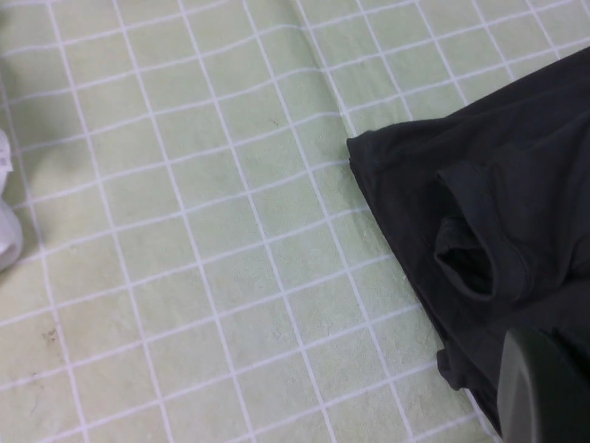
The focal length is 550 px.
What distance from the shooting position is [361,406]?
1.204ft

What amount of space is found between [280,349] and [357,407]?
0.211 feet

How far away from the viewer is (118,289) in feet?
1.27

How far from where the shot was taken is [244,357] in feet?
1.24

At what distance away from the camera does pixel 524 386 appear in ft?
0.30

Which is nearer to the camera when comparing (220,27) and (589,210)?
(589,210)

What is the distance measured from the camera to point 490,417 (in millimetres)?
359

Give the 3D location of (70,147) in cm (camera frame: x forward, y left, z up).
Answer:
(42.0, 16.3, 5.3)

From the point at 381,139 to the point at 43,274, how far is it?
251mm

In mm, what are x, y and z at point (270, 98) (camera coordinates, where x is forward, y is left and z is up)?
(436, 19, 96)

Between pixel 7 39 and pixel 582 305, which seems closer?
pixel 582 305

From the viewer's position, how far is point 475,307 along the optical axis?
0.37m

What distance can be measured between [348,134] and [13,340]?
0.27 meters

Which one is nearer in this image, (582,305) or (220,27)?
(582,305)

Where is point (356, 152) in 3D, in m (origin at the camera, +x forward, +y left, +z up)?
(0.403, -0.045, 0.050)

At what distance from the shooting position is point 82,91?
434 mm

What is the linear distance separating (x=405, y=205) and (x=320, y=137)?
0.282 ft

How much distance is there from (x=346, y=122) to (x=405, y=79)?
6.3cm

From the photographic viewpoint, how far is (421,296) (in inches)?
15.26

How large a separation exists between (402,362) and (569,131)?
0.20m

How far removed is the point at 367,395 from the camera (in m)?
0.37
